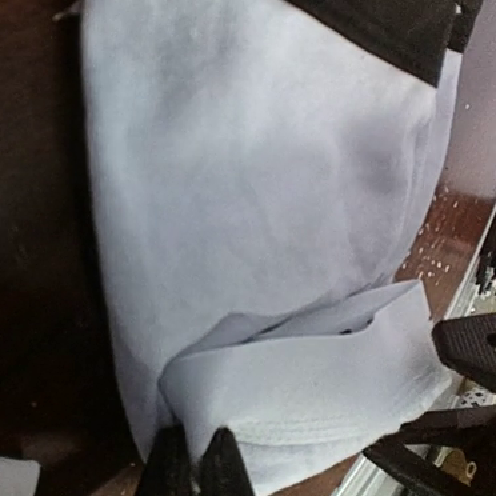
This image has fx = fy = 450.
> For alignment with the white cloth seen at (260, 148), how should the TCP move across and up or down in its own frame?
1.2 cm to the right and 6.4 cm up.
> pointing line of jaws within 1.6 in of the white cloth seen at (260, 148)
No.
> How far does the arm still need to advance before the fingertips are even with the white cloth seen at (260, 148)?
Around 1.6 cm.
